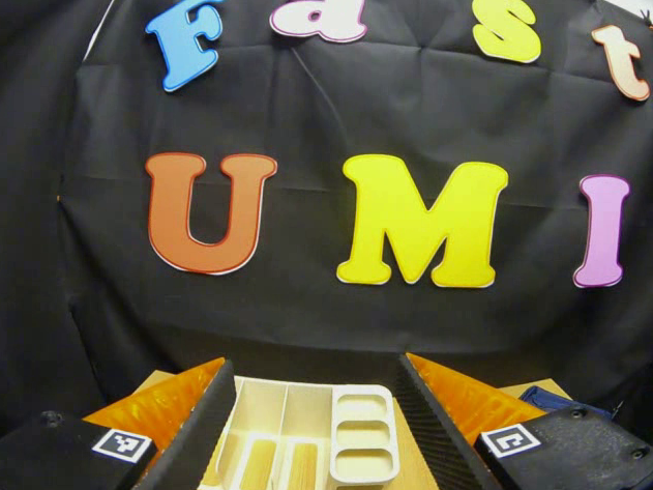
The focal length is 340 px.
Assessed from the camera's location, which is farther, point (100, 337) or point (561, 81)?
point (100, 337)

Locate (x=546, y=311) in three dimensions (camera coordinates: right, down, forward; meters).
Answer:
(0.517, 0.186, 0.635)

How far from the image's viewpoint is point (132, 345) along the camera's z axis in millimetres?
734

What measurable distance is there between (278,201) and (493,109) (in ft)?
1.661

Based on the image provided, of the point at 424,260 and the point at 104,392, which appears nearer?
the point at 424,260

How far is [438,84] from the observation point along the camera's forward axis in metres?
0.581

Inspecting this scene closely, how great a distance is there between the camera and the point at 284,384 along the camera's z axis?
51.4 cm

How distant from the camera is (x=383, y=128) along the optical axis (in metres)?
0.609

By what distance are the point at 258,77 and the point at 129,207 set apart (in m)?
0.448

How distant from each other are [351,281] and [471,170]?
35.3cm

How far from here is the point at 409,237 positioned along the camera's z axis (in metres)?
0.637

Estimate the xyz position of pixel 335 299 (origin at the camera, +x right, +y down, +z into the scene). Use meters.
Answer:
(0.019, 0.129, 0.668)

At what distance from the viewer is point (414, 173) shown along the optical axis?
0.618 meters

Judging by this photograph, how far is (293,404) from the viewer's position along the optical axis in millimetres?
522

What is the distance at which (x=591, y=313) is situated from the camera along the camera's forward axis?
24.64 inches

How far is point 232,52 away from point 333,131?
332 millimetres

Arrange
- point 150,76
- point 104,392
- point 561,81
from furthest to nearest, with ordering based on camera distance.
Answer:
point 104,392
point 150,76
point 561,81

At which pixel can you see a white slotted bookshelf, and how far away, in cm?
(307, 441), 54.0 cm

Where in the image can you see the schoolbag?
(550, 401)
